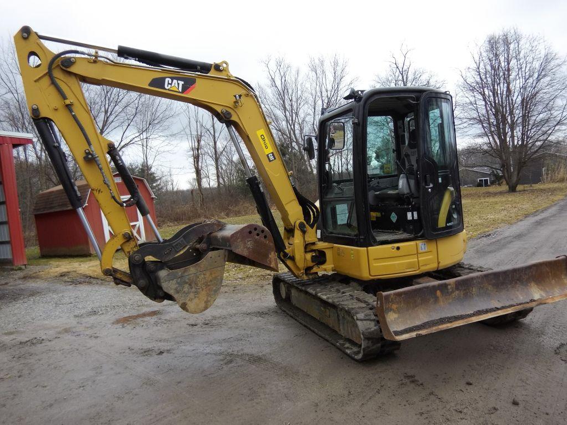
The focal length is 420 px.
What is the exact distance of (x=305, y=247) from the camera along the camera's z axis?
4.98 meters

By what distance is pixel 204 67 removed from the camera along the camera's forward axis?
4.49 meters

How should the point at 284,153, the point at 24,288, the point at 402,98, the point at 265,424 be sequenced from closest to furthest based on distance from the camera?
the point at 265,424
the point at 402,98
the point at 24,288
the point at 284,153

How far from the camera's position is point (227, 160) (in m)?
34.9

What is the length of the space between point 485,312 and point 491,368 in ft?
1.71

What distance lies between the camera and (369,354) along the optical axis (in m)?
3.94

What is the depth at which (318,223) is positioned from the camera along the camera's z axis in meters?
5.21

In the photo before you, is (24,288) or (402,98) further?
(24,288)

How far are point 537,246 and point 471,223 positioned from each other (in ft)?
16.2

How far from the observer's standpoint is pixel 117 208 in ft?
13.6

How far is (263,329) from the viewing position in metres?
5.38

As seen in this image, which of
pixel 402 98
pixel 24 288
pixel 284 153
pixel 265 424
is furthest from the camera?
pixel 284 153

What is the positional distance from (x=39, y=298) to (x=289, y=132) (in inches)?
986

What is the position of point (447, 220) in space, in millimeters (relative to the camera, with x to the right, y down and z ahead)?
(1852, 91, 4690)

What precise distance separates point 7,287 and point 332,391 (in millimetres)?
9208

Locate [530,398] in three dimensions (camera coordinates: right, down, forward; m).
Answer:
(1.93, 1.46, 3.25)

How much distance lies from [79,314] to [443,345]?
227 inches

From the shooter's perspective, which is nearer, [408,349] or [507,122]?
[408,349]

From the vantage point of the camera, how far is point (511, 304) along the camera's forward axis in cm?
418

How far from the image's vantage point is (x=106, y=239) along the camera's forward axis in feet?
45.0

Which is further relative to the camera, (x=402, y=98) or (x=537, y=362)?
(x=402, y=98)

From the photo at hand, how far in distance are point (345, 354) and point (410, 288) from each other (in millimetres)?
1080

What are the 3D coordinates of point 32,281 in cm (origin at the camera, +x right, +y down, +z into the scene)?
(-624, 172, 1032)
